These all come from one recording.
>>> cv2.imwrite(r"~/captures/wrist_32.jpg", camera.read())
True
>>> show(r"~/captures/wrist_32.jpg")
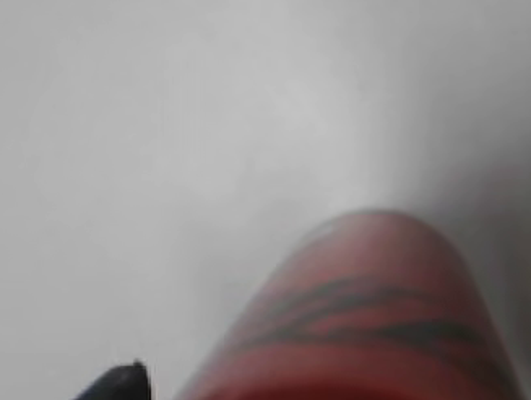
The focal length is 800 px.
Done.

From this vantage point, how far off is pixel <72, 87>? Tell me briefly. I'd estimate 22.3 centimetres.
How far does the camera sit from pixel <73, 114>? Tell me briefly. That's 22.3 centimetres.
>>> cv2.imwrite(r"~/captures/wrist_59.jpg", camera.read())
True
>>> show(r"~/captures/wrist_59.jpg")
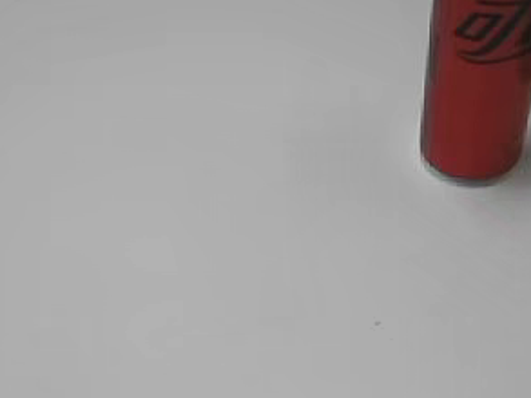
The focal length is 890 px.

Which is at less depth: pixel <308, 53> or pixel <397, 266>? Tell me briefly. Pixel <397, 266> sits closer.
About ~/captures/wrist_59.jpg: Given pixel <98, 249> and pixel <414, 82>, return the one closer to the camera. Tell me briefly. Pixel <98, 249> is nearer.
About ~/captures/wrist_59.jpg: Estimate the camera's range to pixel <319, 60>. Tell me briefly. About 55.9 centimetres.
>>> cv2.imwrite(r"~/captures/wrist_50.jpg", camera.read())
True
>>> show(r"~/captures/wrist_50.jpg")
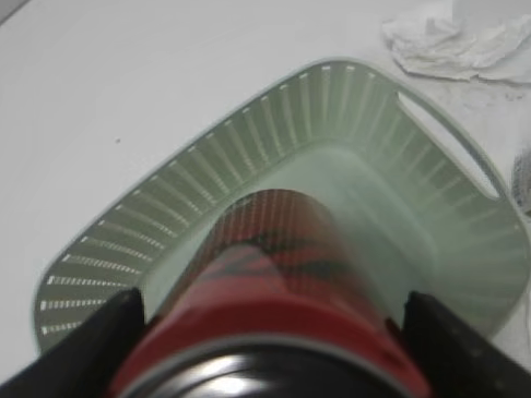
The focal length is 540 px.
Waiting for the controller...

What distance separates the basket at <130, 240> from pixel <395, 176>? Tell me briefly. Just about 14.4 centimetres.
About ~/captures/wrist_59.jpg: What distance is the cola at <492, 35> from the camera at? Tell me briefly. Estimated at 41.7 centimetres.
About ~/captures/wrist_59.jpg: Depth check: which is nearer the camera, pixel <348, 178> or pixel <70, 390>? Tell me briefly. I'd say pixel <70, 390>.
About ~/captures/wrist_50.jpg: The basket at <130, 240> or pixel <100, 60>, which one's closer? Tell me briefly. The basket at <130, 240> is the nearer one.
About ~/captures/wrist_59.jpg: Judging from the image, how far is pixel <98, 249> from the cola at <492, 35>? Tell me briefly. The distance is about 21.9 centimetres.
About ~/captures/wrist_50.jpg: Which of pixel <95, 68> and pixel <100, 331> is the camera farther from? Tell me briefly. Pixel <95, 68>, it's more distant.
